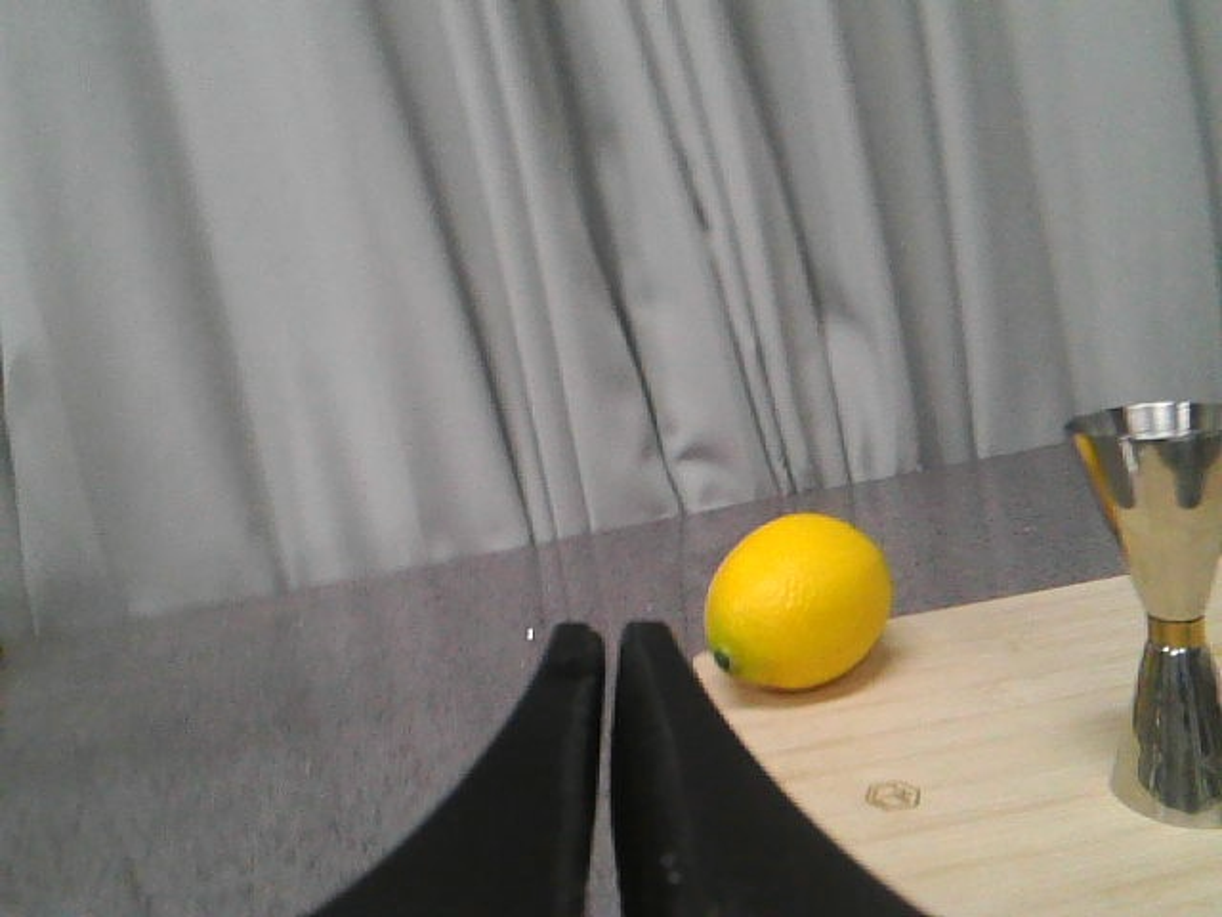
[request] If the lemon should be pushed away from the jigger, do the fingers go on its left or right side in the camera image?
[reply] right
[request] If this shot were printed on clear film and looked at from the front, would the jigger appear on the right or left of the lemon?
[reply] right
